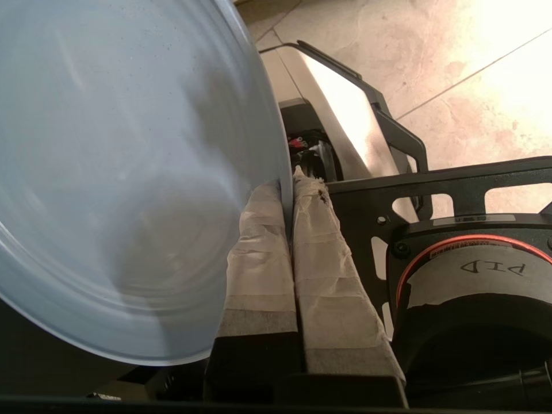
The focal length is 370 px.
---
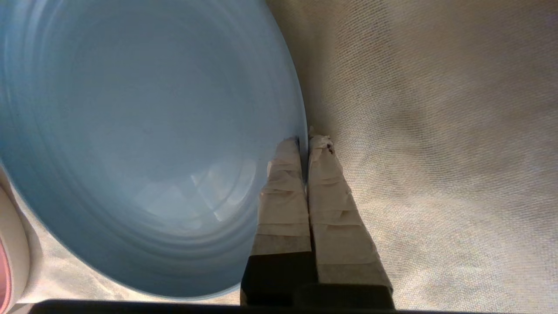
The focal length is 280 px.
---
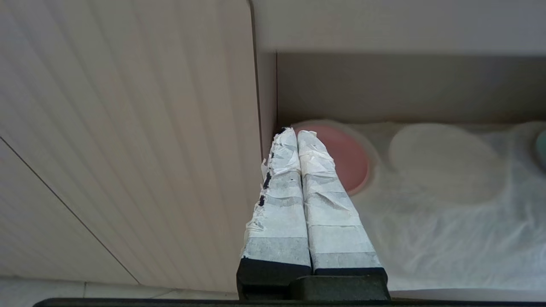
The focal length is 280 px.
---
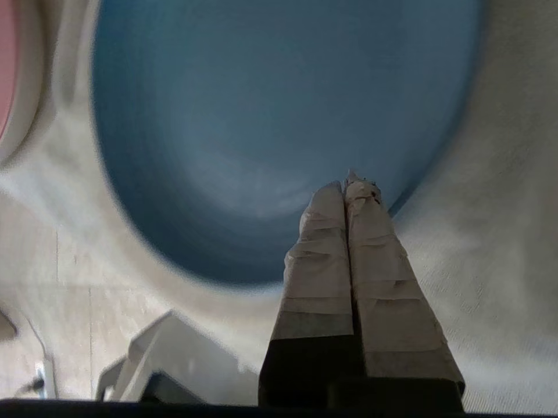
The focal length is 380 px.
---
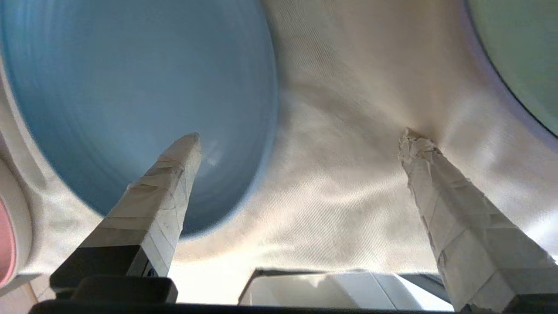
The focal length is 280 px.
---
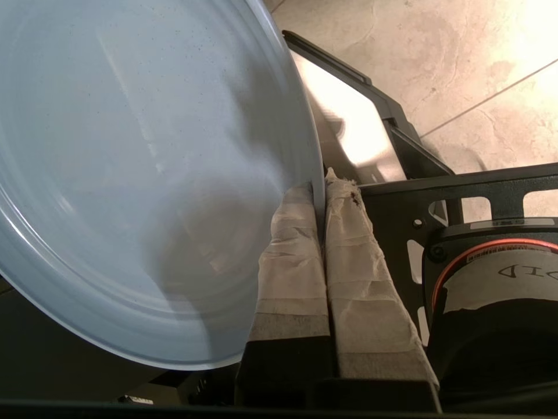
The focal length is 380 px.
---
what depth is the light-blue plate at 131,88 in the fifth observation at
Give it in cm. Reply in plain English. As far as I can tell, the light-blue plate at 131,88 in the fifth observation is 17.1 cm from the camera.
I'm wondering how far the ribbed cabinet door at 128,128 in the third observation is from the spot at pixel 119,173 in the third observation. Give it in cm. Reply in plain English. The distance from the spot at pixel 119,173 in the third observation to the ribbed cabinet door at 128,128 in the third observation is 11.9 cm.
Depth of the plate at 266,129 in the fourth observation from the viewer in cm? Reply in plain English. From the lens, the plate at 266,129 in the fourth observation is about 17.6 cm away.
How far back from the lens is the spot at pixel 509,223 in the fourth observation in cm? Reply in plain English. As far as I can tell, the spot at pixel 509,223 in the fourth observation is 10.8 cm from the camera.
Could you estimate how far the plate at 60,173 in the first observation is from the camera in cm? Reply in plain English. Looking through the camera, the plate at 60,173 in the first observation is about 18.5 cm away.
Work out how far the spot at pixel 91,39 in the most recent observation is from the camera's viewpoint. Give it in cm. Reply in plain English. The distance from the camera to the spot at pixel 91,39 in the most recent observation is 15.7 cm.
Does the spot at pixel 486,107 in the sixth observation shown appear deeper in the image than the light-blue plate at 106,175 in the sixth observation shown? yes
